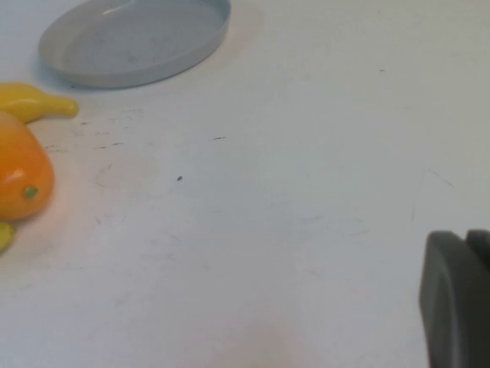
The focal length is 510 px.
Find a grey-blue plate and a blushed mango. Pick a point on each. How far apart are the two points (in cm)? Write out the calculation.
Grey-blue plate: at (136, 33), depth ≈ 50.0 cm
Blushed mango: at (21, 178), depth ≈ 29.5 cm
Gap across the image ≈ 13.9 cm
Depth gap = 50.0 - 29.5 = 20.5 cm
Total distance = √(gap across the image² + depth gap²) = √(13.9² + 20.5²) = 24.8 cm
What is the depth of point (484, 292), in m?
0.09
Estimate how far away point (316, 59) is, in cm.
43.5
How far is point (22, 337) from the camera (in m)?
0.26
